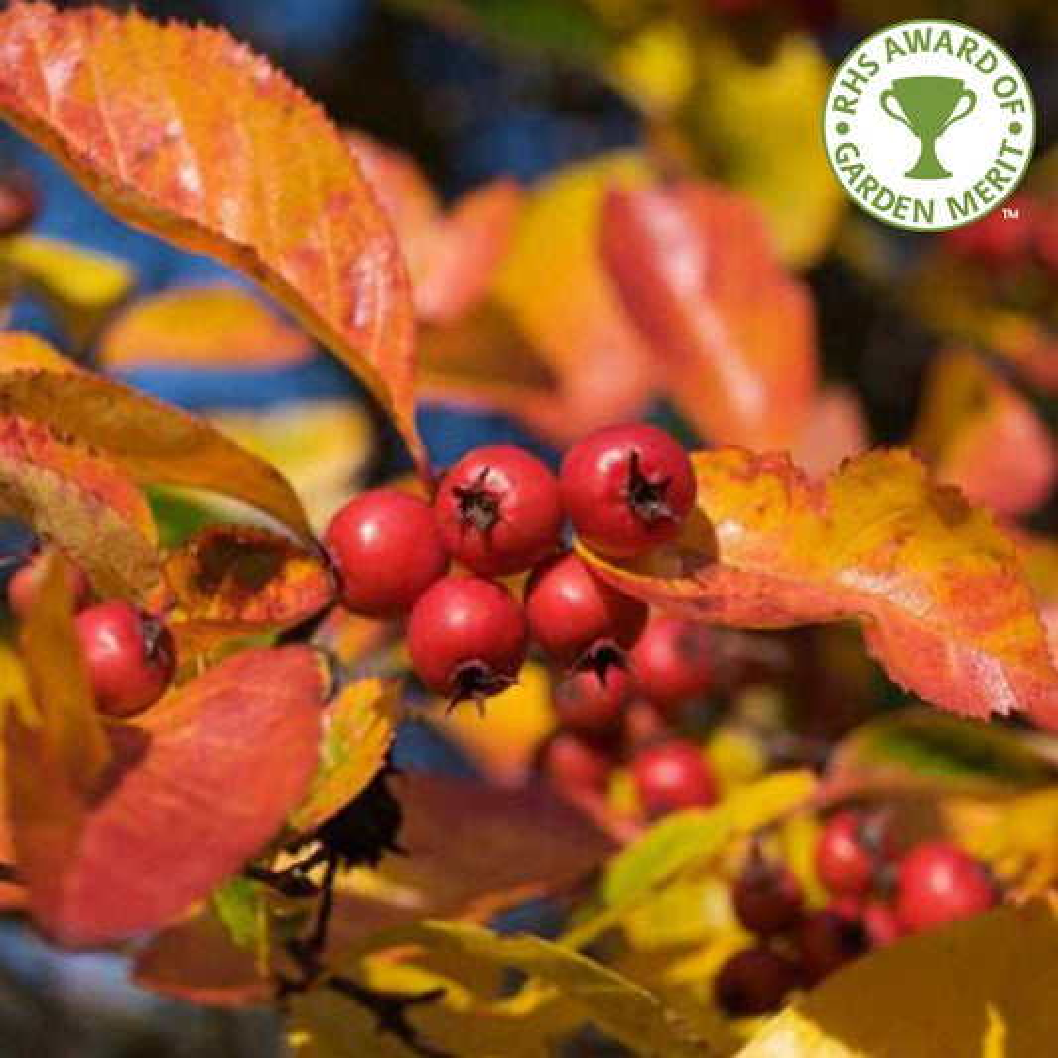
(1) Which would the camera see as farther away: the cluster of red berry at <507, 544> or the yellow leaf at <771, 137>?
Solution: the yellow leaf
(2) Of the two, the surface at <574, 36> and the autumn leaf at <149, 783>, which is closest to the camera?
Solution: the autumn leaf at <149, 783>
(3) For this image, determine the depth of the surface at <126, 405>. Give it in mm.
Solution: 360 millimeters
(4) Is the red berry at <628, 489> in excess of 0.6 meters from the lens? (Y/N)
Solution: N
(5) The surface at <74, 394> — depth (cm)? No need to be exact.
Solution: 36 centimeters
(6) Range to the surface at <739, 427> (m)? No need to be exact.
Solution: 0.52 meters
